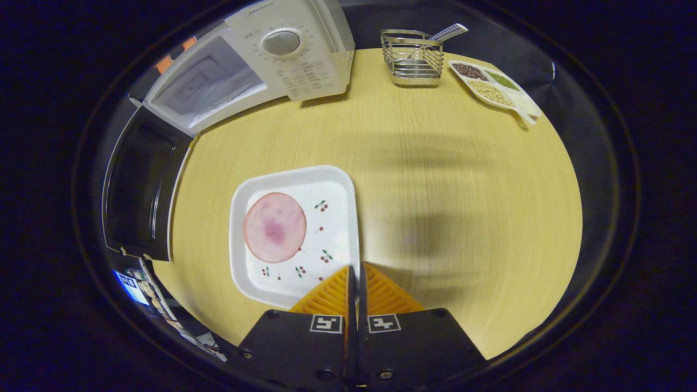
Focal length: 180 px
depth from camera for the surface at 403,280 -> 133 mm
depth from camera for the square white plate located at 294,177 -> 173 mm
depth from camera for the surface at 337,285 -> 110 mm
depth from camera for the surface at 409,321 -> 59 mm
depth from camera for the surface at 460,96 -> 167 mm
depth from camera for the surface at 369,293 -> 100 mm
